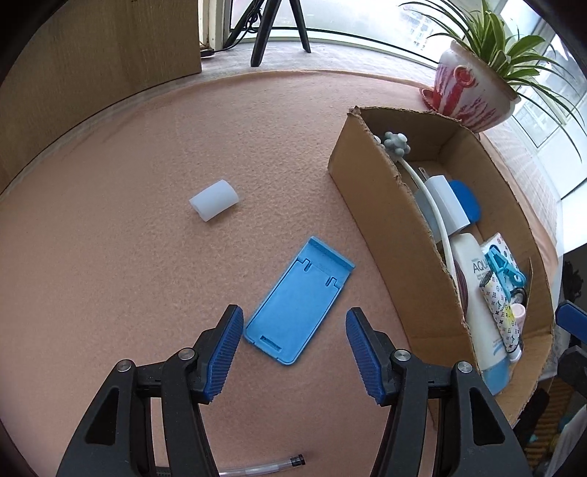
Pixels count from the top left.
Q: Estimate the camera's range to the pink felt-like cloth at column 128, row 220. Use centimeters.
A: 13.8 centimetres
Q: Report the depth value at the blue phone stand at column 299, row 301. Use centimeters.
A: 13.6 centimetres
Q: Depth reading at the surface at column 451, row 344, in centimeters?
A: 9.5 centimetres
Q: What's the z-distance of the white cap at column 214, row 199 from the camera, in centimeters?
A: 14.4 centimetres
